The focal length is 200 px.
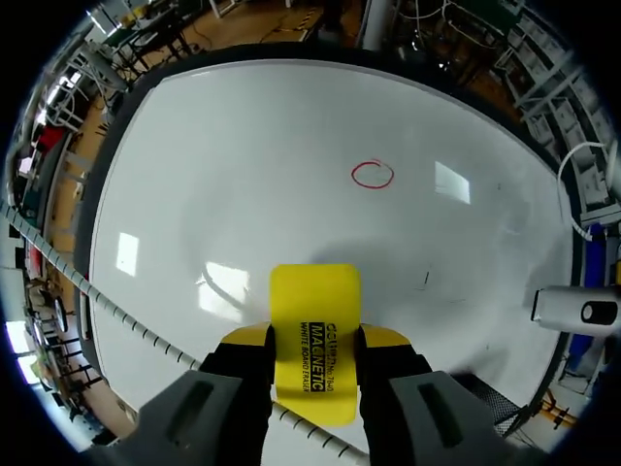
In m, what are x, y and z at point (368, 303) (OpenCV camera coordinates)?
(0.044, 0.054, 0.160)

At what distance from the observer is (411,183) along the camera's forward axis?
171 millimetres

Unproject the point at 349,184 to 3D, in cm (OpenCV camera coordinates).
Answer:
(3.0, -4.6, 17.2)

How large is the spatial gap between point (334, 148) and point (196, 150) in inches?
5.79

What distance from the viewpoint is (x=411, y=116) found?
0.587 ft

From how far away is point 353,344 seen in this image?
0.302ft

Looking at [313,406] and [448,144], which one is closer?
[313,406]

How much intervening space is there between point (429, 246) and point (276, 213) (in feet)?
0.46

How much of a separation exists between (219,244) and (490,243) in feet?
0.90

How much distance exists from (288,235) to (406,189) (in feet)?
0.37

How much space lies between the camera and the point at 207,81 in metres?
0.20

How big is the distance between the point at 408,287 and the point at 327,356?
0.10 meters

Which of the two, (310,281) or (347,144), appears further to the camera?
(347,144)

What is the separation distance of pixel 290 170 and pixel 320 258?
8.2 cm

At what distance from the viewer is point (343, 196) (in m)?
0.17

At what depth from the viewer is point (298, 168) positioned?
17.4 cm

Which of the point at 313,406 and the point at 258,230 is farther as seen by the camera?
the point at 258,230

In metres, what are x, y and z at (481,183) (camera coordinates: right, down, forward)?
(0.188, -0.062, 0.169)

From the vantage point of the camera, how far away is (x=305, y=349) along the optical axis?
9.2 cm

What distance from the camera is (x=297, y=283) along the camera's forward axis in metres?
0.10

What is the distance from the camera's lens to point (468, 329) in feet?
0.50
